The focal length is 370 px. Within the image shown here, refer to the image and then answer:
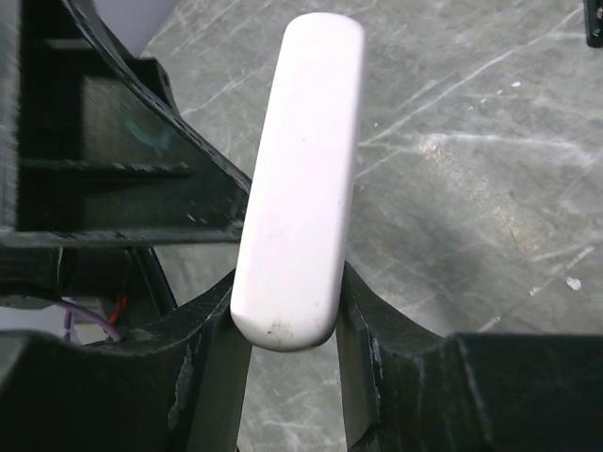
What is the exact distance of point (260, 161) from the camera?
0.103 meters

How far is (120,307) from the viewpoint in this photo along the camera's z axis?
0.378m

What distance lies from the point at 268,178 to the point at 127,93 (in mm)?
65

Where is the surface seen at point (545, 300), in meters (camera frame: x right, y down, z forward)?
(0.132, 0.043, 0.204)

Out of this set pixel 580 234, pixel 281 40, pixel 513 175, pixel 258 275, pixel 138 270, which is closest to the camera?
pixel 258 275

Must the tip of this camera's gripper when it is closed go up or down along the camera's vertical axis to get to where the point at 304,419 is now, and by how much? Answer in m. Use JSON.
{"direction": "down", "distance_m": 0.121}

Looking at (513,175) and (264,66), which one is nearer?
(513,175)

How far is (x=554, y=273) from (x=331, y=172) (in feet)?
0.566

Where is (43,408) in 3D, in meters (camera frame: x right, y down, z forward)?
(-0.026, 0.018, 0.036)

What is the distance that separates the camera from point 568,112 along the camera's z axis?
21.8 cm

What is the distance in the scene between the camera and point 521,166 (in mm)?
225

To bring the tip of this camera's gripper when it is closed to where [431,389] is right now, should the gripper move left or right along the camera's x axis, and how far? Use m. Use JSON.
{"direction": "right", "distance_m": 0.019}

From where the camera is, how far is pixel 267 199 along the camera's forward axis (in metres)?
0.099

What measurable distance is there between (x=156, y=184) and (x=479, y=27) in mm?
249

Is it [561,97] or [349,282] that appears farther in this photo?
[561,97]

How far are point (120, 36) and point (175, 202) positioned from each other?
0.489 meters

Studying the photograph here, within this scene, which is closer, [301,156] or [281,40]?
[301,156]

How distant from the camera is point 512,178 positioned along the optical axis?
0.742 feet

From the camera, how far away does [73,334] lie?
42.2 centimetres

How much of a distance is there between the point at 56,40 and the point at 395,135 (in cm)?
21.2

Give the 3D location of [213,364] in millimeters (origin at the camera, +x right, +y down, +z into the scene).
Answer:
(-21, 31, 82)

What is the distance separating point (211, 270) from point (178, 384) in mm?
287

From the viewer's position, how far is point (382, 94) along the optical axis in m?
0.286

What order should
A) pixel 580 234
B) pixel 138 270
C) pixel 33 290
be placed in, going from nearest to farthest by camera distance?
pixel 580 234
pixel 33 290
pixel 138 270

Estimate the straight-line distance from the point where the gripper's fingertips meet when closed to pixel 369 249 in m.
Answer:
0.125

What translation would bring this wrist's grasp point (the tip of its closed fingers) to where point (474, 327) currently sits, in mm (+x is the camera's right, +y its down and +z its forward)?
(104, 43, 70)

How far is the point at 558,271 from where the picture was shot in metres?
0.204
